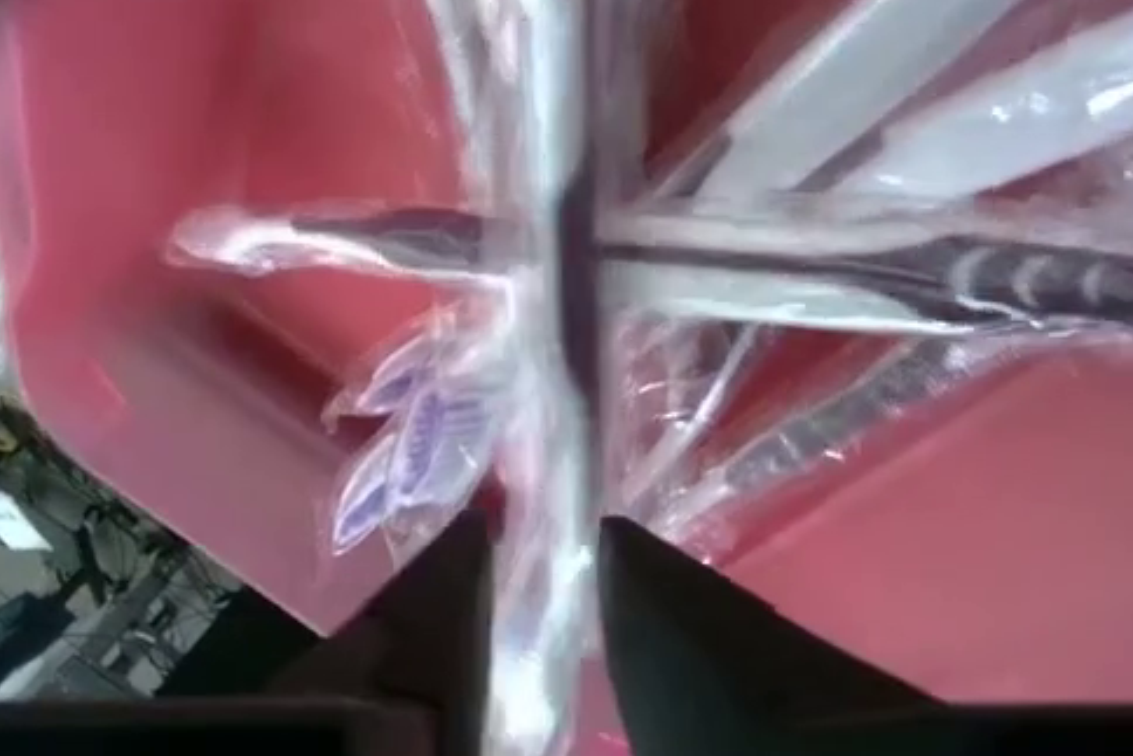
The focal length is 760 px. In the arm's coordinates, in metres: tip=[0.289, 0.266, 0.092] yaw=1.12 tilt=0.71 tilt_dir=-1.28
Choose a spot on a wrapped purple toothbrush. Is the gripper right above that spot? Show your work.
Wrapped purple toothbrush: pixel (539, 335)
Where the gripper would land: (608, 450)
Error right in the image ≈ -0.016 m
Error up in the image ≈ 0.013 m
Image right, in the arm's axes = (cos(yaw), sin(yaw)) = (cos(1.12), sin(1.12)) = (0.436, 0.900)
Image up, in the arm's axes = (-sin(yaw), cos(yaw)) = (-0.900, 0.436)
Move = error right · image right + error up · image up = -0.016 · (0.436, 0.900) + 0.013 · (-0.900, 0.436) = (-0.019, -0.009) m
Goal = tip + move = (0.289, 0.266) + (-0.019, -0.009) = (0.270, 0.257) m
Distance to move = √((-0.019)² + (-0.009)²) = 0.021 m
Lined up (within 0.02 m)? 0.021 ≥ 0.02, so no
